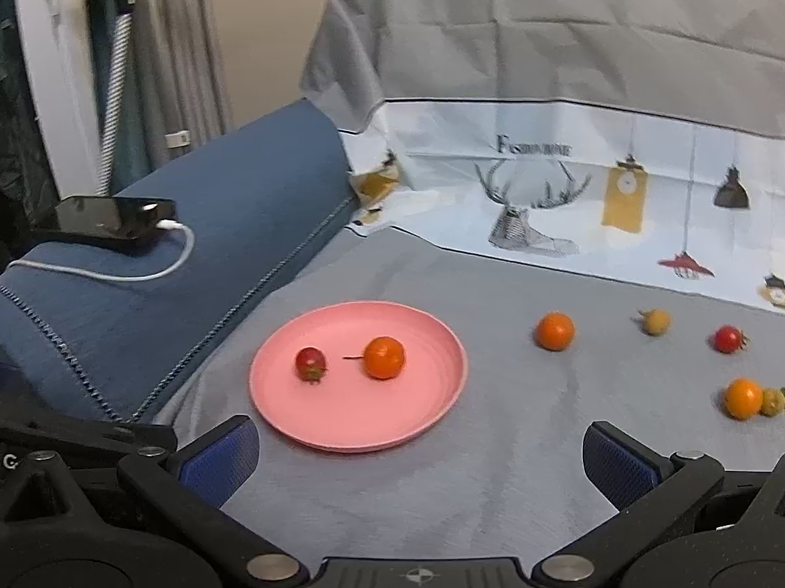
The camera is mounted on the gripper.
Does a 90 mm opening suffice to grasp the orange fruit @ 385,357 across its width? Yes
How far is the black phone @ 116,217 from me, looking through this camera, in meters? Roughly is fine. 0.41 m
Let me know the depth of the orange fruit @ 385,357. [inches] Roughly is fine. 18 in
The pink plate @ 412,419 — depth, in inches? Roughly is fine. 17 in
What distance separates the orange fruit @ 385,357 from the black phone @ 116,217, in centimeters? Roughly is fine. 29 cm
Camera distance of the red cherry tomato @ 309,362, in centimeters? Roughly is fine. 46 cm
